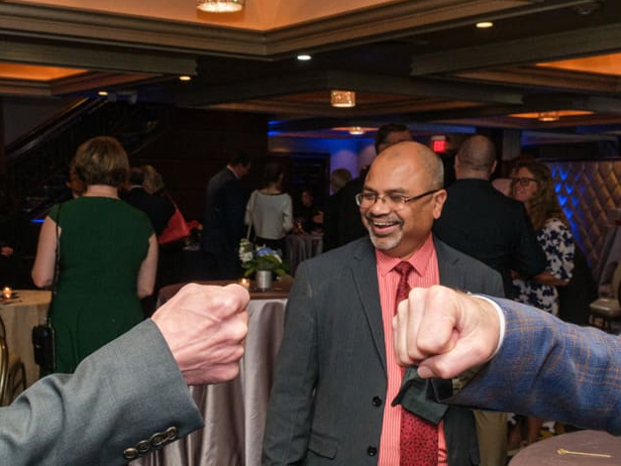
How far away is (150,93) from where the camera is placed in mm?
11868

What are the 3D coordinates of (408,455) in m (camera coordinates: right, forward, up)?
(0.26, 2.07, -0.59)

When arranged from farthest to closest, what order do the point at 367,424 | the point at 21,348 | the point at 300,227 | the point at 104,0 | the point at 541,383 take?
the point at 300,227 → the point at 104,0 → the point at 21,348 → the point at 367,424 → the point at 541,383

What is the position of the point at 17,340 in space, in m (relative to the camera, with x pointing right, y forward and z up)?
(-1.83, 4.70, -0.67)

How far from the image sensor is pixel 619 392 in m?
1.23

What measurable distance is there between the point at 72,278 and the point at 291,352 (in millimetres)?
1685

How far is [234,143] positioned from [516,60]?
627 cm

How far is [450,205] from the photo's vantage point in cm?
405

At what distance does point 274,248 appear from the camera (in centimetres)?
819

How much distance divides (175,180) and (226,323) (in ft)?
39.0

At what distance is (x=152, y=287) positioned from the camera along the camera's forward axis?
3.84 m

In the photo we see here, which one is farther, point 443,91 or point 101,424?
point 443,91

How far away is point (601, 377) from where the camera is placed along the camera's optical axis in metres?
1.23

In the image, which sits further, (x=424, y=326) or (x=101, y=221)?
(x=101, y=221)

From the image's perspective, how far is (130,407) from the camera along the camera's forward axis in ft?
3.09

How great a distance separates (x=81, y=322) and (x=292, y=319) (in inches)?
64.3

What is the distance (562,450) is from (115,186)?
244 centimetres

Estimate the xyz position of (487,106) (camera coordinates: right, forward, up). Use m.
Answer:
(2.83, 12.59, 2.02)

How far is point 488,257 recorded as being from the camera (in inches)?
157

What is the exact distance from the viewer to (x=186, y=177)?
1281 centimetres

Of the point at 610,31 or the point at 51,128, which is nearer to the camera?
the point at 610,31

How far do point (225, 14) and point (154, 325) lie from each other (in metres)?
6.60

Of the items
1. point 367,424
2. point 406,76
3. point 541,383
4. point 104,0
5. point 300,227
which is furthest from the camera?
point 300,227
